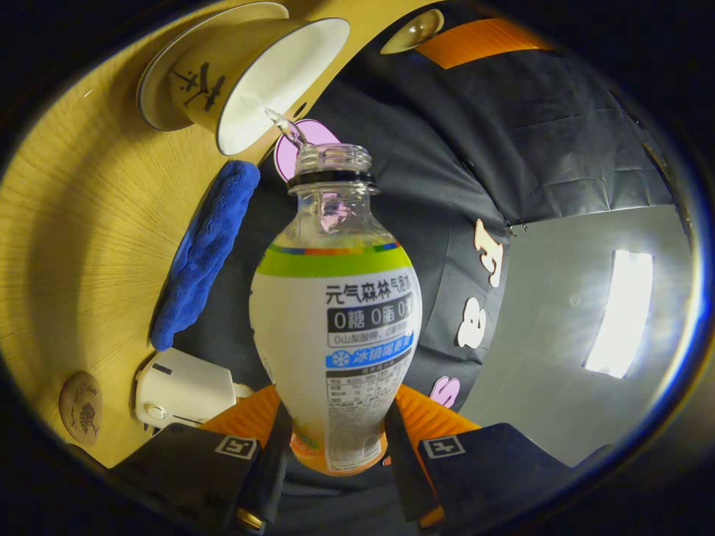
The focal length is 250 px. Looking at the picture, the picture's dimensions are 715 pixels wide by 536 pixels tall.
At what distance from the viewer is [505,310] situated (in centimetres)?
111.9

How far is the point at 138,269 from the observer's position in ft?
0.413

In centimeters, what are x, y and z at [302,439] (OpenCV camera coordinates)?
(-2.5, 9.7, 8.8)

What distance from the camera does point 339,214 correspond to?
78mm

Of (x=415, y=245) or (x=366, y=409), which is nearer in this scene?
(x=366, y=409)

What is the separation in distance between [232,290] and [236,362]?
0.499 feet

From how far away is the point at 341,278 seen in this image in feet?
0.213

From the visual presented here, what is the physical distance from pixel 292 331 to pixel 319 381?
0.020 m

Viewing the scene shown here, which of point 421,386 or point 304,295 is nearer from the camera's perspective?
point 304,295

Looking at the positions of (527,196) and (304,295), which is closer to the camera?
(304,295)

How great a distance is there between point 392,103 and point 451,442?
75.1cm

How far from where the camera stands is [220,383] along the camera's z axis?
0.240 m

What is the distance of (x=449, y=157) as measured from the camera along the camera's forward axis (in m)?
0.657

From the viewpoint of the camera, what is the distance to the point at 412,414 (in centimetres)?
8.5

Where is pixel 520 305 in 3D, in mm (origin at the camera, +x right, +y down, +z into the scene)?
(883, 219, 1067)

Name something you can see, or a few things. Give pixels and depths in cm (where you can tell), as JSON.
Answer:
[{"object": "open teacup", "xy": [260, 78]}, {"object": "water bottle", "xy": [335, 312]}, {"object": "toaster", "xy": [181, 387], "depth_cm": 17.1}]

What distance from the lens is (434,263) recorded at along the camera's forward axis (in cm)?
79.5

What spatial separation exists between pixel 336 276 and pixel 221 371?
1.128 feet
